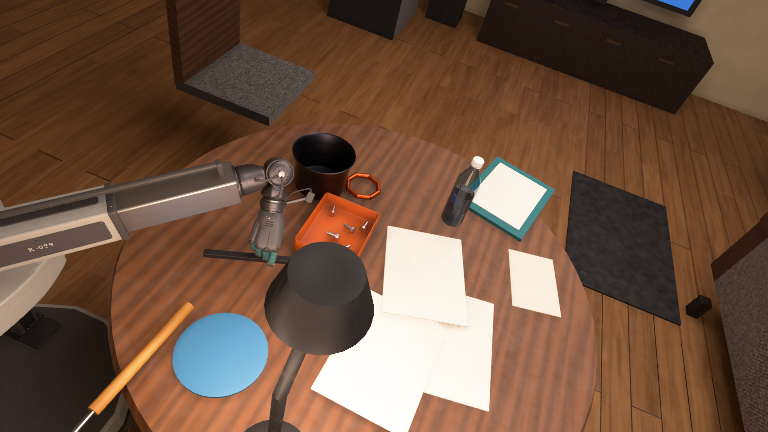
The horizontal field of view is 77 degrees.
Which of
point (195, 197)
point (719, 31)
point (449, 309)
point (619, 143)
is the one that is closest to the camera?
point (195, 197)

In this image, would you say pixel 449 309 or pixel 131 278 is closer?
pixel 131 278

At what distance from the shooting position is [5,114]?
253.4 centimetres

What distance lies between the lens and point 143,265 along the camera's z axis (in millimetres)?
1232

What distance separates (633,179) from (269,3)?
3156 millimetres

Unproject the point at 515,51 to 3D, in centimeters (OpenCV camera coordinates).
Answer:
(117.7, -147.2, 432.0)

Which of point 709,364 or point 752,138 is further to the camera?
point 752,138

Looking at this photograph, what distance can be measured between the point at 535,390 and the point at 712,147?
12.182 ft

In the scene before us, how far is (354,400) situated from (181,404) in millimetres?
372

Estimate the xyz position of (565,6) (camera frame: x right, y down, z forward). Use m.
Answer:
(1.512, -1.745, 4.021)

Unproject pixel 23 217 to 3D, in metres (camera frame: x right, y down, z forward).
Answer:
(-0.733, 0.003, 0.981)

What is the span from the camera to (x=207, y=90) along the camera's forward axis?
2.21 m

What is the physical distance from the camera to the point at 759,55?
4.22 metres

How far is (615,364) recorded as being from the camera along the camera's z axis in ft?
7.50

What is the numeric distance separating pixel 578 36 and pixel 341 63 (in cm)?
204.4

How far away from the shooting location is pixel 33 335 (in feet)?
5.11

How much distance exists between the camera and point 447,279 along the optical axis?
4.604 feet

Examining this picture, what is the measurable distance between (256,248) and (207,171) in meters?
0.21

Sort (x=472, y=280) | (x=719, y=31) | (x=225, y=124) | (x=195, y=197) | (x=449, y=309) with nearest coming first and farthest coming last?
1. (x=195, y=197)
2. (x=449, y=309)
3. (x=472, y=280)
4. (x=225, y=124)
5. (x=719, y=31)

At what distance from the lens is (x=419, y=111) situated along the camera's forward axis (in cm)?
339.2

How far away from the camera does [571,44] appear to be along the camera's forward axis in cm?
412.6

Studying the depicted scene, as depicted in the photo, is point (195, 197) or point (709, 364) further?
point (709, 364)

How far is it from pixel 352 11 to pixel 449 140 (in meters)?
1.56
